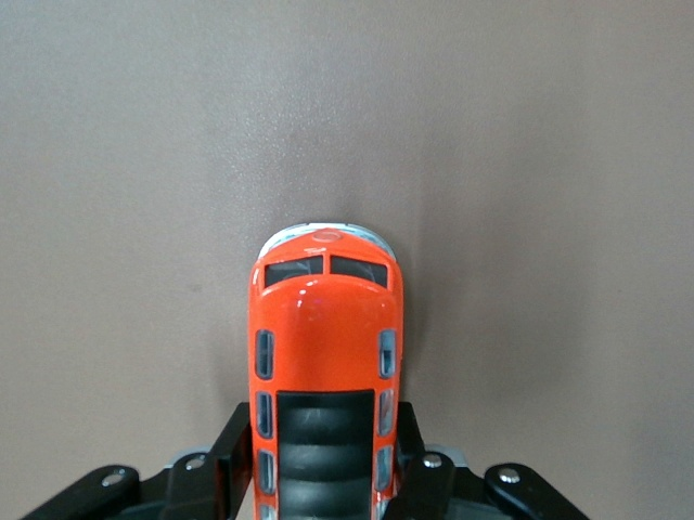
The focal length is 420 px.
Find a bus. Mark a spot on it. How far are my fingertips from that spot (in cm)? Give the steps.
Where the fingertips would meet: pixel (324, 423), depth ≈ 16.4 cm
Bus: pixel (326, 281), depth ≈ 11.7 cm
Ahead = object depth - fingertip depth = 11.7 - 16.4 = -4.7 cm
Right of the fingertips ≈ 0.4 cm
Down from the fingertips ≈ -5.8 cm
Straight-line distance = sqrt(ahead^2 + right^2 + down^2) = sqrt((-4.7)^2 + 0.4^2 + (-5.8)^2) = 7.5 cm
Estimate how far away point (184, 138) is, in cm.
15.4
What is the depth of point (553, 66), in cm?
15.0
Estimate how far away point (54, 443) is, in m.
0.171
